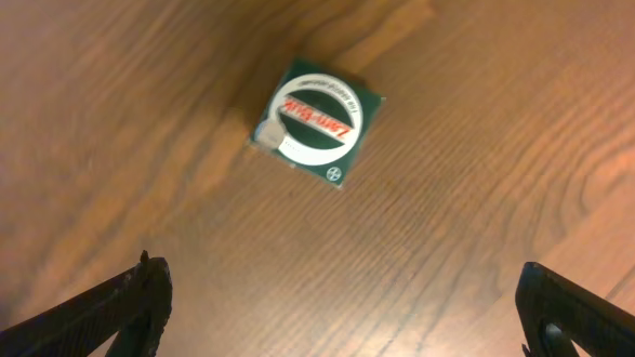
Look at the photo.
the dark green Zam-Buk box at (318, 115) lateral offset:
left 1.5 cm
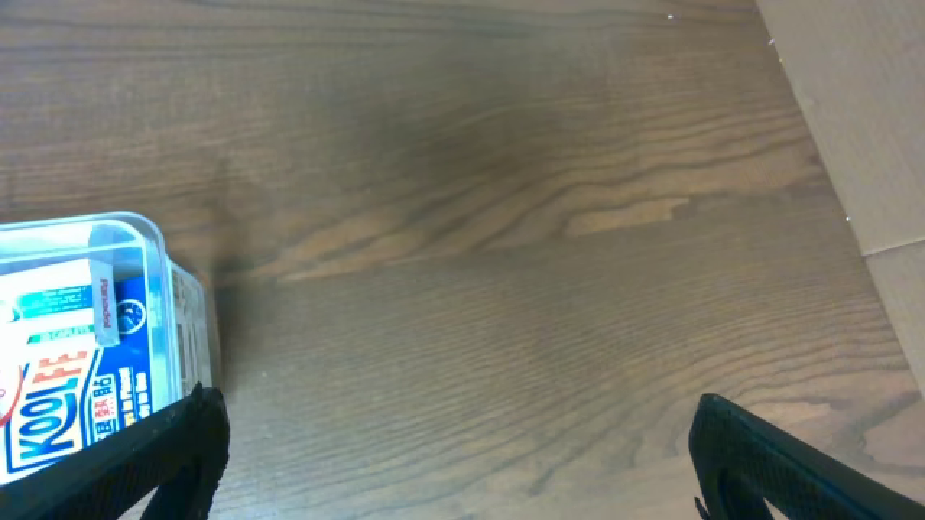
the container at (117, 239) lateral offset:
left 19.1 cm
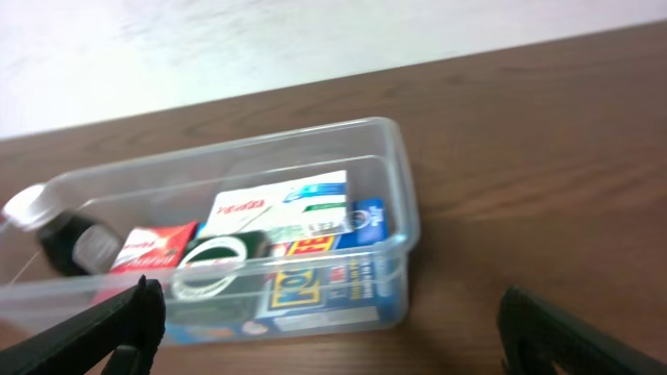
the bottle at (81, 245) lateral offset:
left 21.2 cm
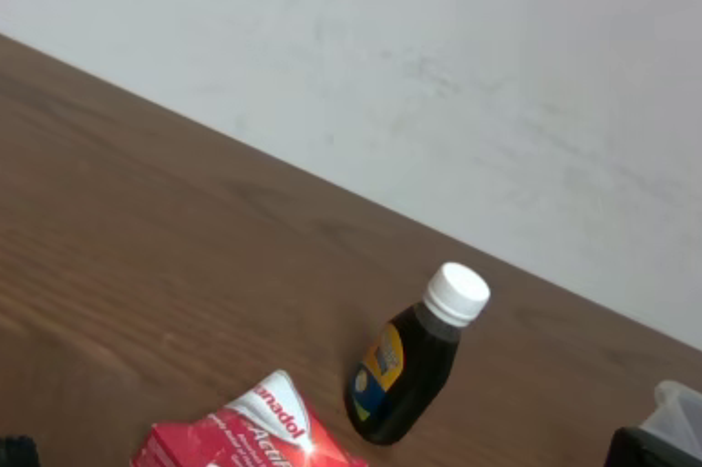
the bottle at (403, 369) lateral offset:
right 5.2 cm
